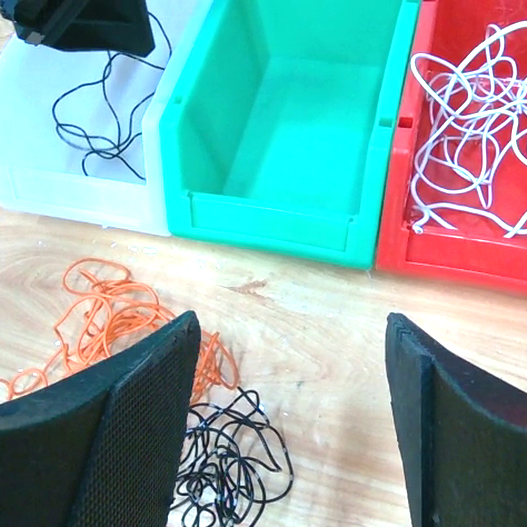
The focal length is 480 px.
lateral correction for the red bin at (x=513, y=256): right
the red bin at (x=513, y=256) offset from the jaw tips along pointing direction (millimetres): 76
